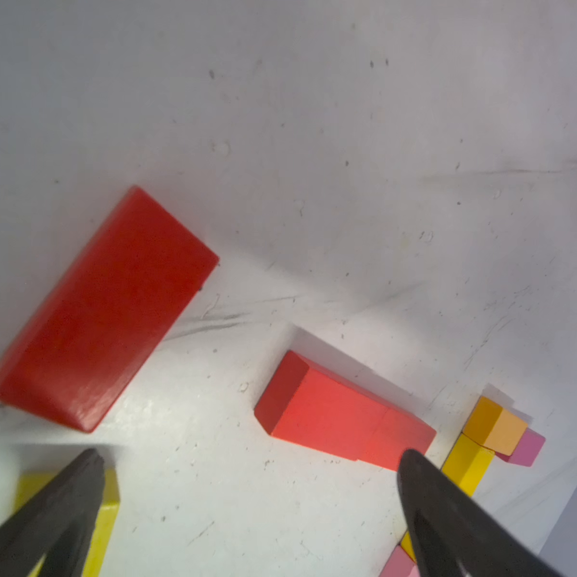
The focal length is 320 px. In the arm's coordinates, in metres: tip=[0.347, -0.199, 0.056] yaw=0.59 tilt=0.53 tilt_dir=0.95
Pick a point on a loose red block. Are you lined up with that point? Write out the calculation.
Loose red block: pixel (106, 310)
Where the gripper would land: (211, 399)
Offset right in the picture ≈ -0.033 m
Offset up in the picture ≈ 0.046 m
Picture right, in the arm's axes = (cos(yaw), sin(yaw)) = (cos(0.59), sin(0.59)) = (0.831, 0.556)
Picture up, in the arm's axes = (-sin(yaw), cos(yaw)) = (-0.556, 0.831)
Move = offset right · picture right + offset up · picture up = -0.033 · (0.831, 0.556) + 0.046 · (-0.556, 0.831) = (-0.053, 0.020) m
Goal = tip + move = (0.347, -0.199) + (-0.053, 0.020) = (0.294, -0.179) m
Length of the move = √((-0.053)² + 0.020²) = 0.057 m
Lined up (within 0.02 m)? 0.057 ≥ 0.02, so no
